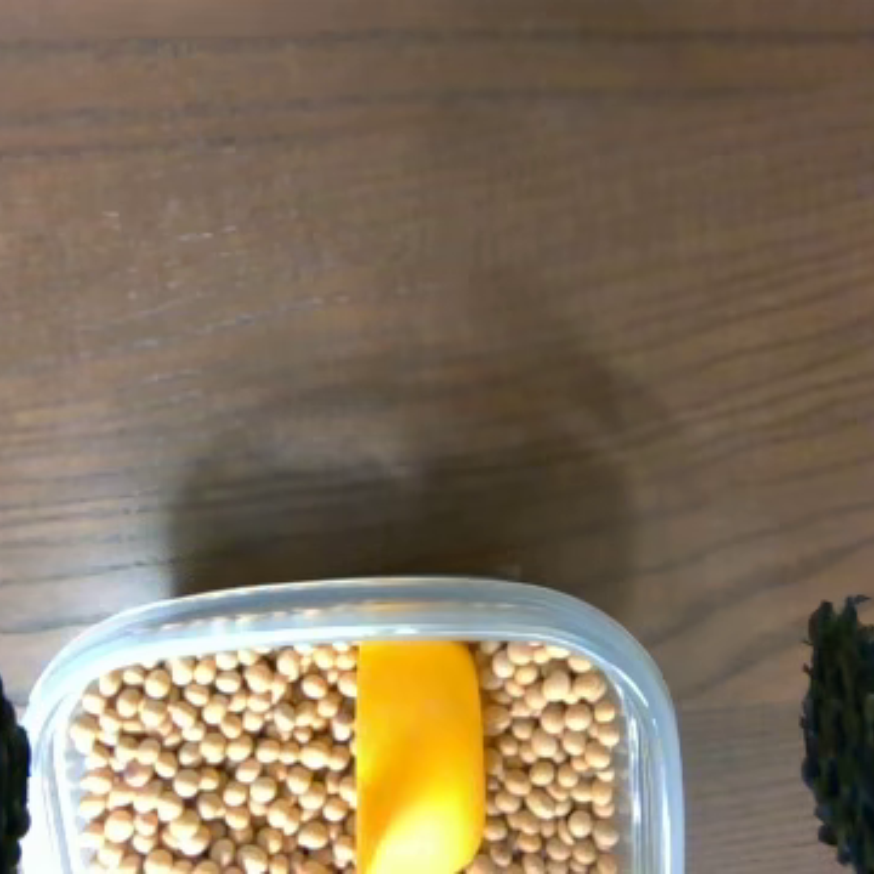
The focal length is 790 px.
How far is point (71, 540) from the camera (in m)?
0.255
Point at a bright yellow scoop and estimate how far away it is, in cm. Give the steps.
Location: (421, 707)
Endpoints: (358, 758), (482, 756)
Size in pixels = √((482 − 358)² + (758 − 756)²) = 124 px
Real size ≈ 3.0 cm
Depth = focal length × real size / size in pixels = 790 × 3.0 / 124 = 19.1 cm
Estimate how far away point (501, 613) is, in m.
0.183
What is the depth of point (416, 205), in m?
0.236
